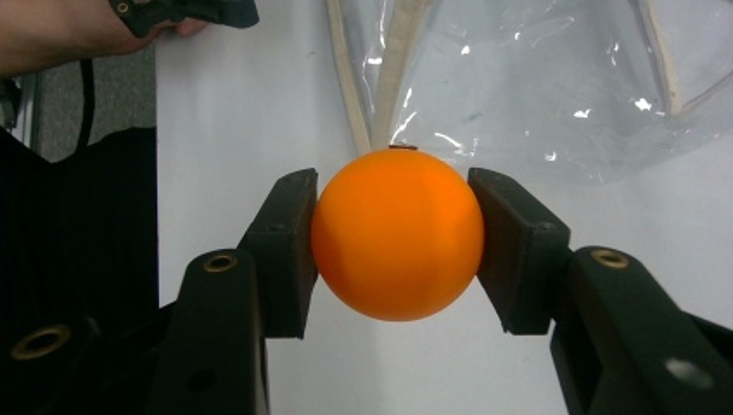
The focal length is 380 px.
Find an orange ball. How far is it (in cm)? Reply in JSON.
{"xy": [396, 232], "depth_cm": 8.6}
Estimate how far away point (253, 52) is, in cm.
31.1
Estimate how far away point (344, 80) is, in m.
0.29
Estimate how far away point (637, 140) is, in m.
0.27
